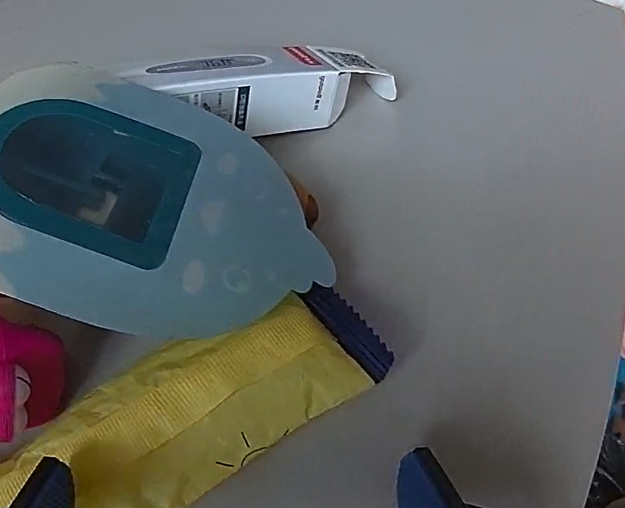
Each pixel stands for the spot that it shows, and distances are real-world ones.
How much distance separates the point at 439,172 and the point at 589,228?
5.8cm

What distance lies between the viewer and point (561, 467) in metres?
0.120

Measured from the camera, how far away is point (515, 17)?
268 millimetres

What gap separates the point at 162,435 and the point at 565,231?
14.3cm

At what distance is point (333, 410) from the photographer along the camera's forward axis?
0.439 ft

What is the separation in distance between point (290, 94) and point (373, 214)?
2.12 inches

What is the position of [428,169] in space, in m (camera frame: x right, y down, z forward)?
(0.042, -0.031, 0.188)

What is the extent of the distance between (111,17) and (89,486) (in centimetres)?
30.1

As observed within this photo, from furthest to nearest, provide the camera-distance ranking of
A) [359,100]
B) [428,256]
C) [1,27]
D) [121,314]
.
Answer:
[1,27], [359,100], [428,256], [121,314]

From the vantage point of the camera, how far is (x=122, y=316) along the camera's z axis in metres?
0.113

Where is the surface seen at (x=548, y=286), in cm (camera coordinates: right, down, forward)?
(7.4, 0.8, 15.5)

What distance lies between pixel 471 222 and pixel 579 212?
0.044 m

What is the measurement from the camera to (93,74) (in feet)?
0.477

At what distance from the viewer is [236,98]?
177 mm

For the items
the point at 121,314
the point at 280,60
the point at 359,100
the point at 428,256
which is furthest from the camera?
the point at 359,100

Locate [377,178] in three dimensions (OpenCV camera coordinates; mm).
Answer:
(23, -27, 187)

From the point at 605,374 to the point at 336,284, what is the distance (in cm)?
8.6

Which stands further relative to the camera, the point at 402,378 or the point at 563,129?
the point at 563,129

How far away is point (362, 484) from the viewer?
12.1 cm

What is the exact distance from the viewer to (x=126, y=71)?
0.543ft

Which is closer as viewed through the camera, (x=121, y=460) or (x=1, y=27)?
(x=121, y=460)

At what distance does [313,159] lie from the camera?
0.640 ft
